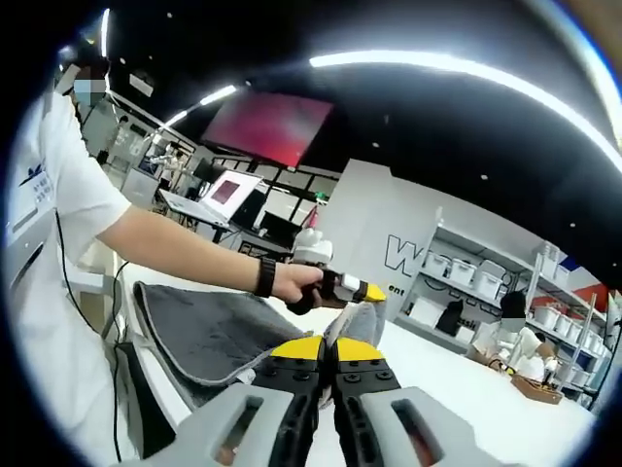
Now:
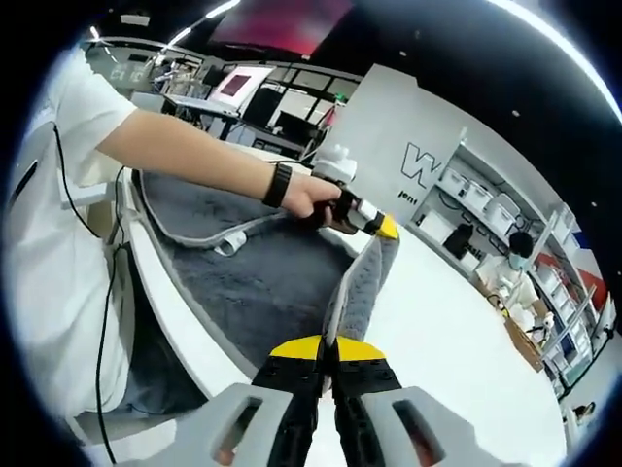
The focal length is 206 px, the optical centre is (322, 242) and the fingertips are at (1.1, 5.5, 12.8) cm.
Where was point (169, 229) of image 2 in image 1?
[183, 366]
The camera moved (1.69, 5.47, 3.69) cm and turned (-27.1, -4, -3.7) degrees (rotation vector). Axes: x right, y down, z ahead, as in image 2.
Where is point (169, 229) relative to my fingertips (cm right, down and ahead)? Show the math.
In image 1: (183, 366)
Lens distortion: too large to triangulate
Depth ≈ 18.1 cm
Right of the camera ≈ -16.9 cm
Down from the camera ≈ -1.5 cm
Offset = (right, down, depth) - fingertips = (-16.9, -1.5, 18.1) - (1.1, 5.5, 12.8) = (-18.0, -7.0, 5.3) cm
Would the fingertips close on that exact spot? no
